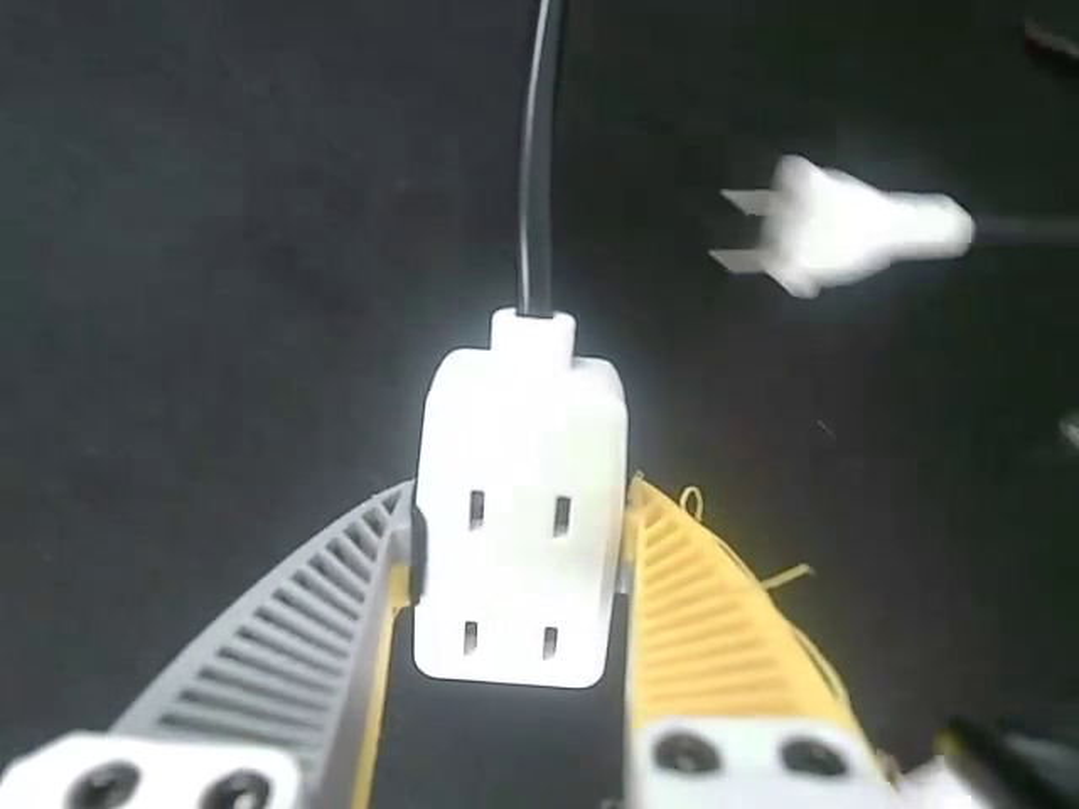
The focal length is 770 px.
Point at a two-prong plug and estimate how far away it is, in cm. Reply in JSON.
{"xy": [843, 238], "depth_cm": 16.2}
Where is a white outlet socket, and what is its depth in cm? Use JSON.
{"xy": [520, 506], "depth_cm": 12.2}
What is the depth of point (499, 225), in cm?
16.1
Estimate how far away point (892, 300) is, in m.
0.17
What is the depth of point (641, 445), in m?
0.19
